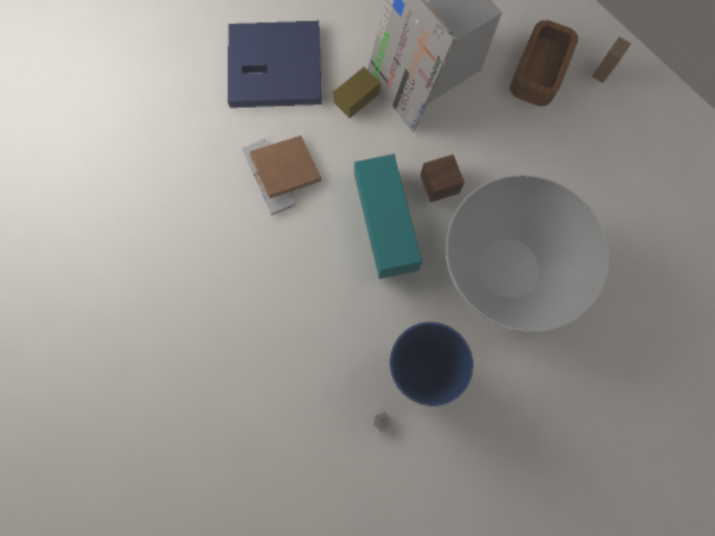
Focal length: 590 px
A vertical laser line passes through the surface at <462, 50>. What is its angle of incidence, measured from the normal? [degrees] 90°.
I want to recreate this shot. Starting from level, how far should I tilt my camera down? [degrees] 76°.
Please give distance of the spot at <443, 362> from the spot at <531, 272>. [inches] 6.2 in.
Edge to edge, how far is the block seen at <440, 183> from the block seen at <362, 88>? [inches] 4.7 in.
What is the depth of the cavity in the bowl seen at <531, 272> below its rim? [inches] 3.2 in.
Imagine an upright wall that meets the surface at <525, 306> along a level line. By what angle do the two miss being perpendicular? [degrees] 48°.
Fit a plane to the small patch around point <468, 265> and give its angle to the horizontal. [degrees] 48°.
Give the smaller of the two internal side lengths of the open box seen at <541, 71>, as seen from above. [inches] 1.6 in.
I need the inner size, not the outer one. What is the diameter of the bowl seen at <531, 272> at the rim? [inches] 6.9 in.
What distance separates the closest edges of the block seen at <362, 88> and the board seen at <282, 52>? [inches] 0.6 in.
